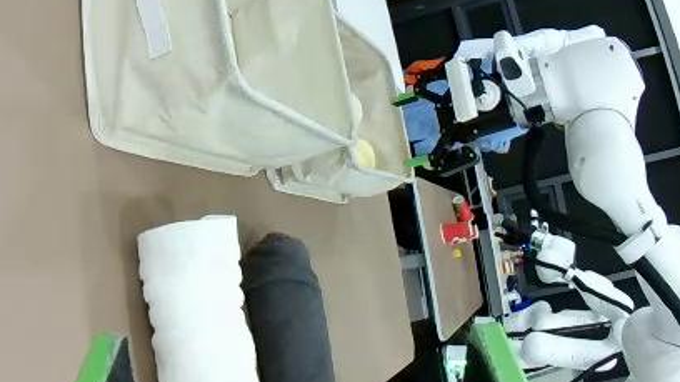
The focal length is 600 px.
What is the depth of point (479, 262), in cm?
340.4
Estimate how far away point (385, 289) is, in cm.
110.4
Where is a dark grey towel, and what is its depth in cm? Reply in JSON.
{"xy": [294, 332], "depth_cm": 59.0}
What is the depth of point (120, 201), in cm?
48.5
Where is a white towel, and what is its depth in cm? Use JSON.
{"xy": [200, 342], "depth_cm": 44.3}
